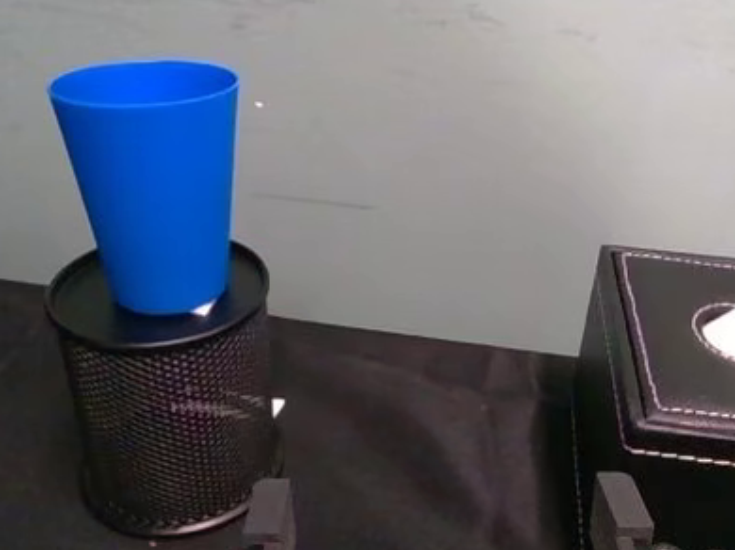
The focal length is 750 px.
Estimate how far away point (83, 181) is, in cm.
24.7
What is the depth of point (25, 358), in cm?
39.8
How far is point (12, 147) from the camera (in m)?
0.750
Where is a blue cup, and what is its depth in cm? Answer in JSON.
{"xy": [146, 123], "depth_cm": 22.9}
